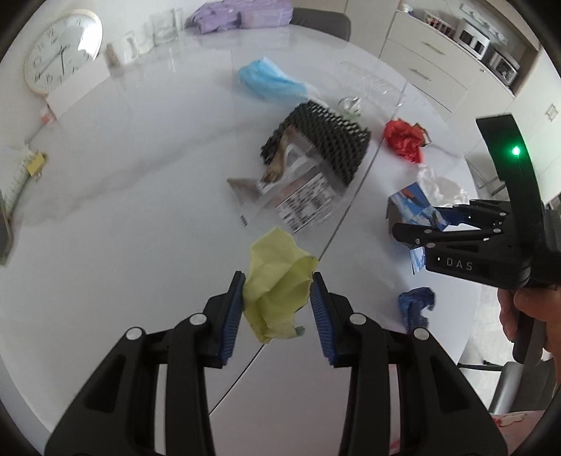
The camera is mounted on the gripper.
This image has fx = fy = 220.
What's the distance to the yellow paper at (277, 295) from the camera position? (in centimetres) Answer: 10.4 centimetres
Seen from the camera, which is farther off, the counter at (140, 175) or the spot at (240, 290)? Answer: the counter at (140, 175)
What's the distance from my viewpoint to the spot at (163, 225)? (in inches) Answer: 7.8 inches
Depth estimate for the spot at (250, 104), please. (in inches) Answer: 11.0 inches
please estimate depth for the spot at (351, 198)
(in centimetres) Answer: 22.8 centimetres
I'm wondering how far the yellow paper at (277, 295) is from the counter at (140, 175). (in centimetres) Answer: 22.4 centimetres
